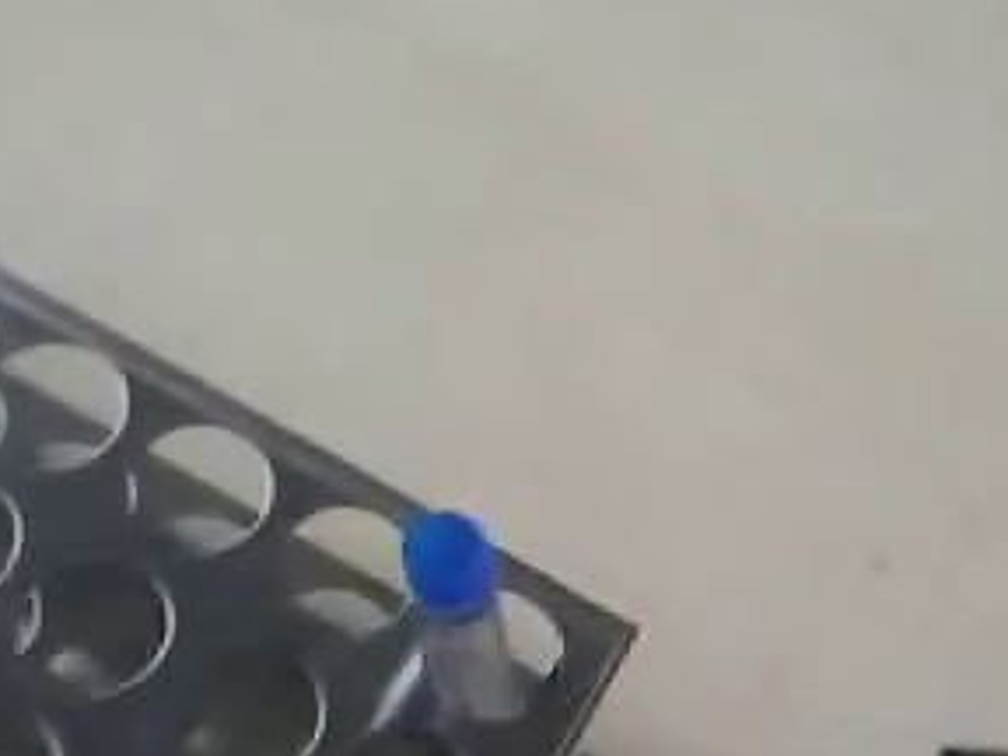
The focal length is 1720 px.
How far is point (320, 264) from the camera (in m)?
0.385
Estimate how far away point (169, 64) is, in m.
0.400
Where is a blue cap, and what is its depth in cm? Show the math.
Position in the image: (446, 547)
Endpoints: (451, 512), (451, 610)
Apparent size = 610 - 512 = 98 px
True size ≈ 1.4 cm
Distance = focal length * true size / apparent size = 1720 * 1.4 / 98 = 24.6 cm
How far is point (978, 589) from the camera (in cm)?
38.6
